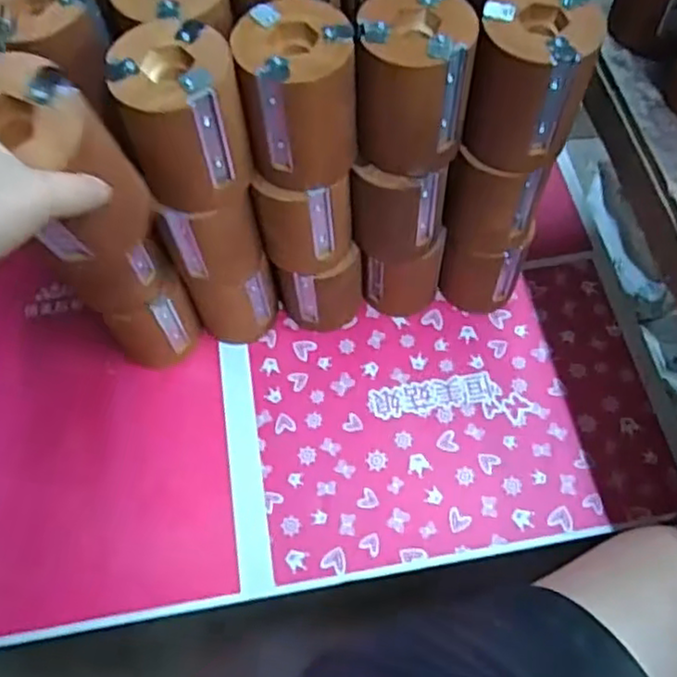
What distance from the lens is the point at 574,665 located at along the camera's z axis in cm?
39.4

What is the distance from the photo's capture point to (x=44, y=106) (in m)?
0.333

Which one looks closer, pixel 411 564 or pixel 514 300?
pixel 411 564

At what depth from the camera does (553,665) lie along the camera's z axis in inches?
15.55

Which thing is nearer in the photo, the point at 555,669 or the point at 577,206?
the point at 555,669

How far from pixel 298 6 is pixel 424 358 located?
1.098ft

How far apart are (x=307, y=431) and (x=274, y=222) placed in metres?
0.197

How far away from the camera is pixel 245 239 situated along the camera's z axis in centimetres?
54.3

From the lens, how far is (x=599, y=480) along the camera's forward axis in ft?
1.918

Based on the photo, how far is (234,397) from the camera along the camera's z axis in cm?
64.0

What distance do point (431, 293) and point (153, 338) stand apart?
0.271 metres

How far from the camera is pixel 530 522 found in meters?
0.571

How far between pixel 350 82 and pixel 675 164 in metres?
0.229

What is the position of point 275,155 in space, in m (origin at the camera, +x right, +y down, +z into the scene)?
(-0.044, -0.130, 0.478)

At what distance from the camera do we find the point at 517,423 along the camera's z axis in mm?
616

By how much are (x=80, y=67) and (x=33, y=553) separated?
1.280 feet

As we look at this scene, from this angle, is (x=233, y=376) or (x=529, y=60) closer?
(x=529, y=60)

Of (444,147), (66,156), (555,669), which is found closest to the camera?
(66,156)

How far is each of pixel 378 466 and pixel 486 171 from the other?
0.270 metres

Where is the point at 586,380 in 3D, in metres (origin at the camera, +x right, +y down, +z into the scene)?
(0.235, 0.039, 0.628)

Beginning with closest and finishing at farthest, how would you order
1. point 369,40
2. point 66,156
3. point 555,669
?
point 66,156
point 555,669
point 369,40

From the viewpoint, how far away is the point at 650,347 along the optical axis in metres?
0.637

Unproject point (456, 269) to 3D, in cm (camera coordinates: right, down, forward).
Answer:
(11.2, -6.6, 63.4)
